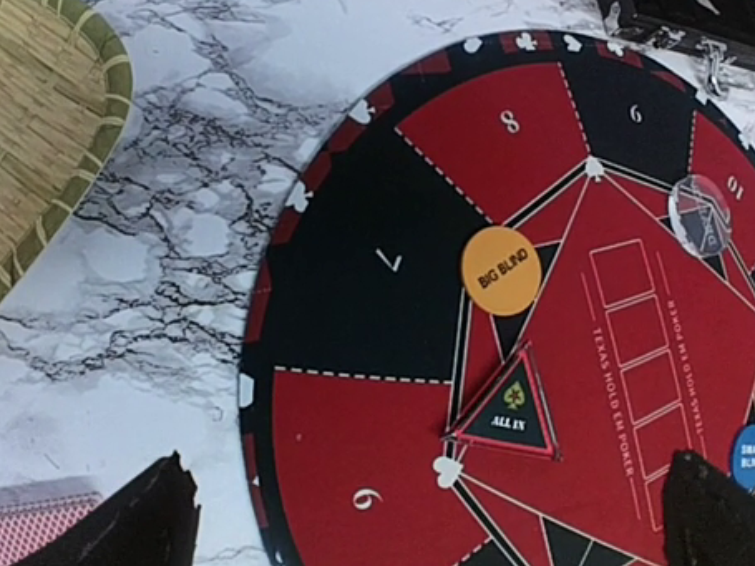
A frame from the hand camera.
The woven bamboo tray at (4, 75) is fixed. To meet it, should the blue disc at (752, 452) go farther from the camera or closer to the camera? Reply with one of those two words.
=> closer
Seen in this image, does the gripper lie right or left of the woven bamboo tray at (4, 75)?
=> right
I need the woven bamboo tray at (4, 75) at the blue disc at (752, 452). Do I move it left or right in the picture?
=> right
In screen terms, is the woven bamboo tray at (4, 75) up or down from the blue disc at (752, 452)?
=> up
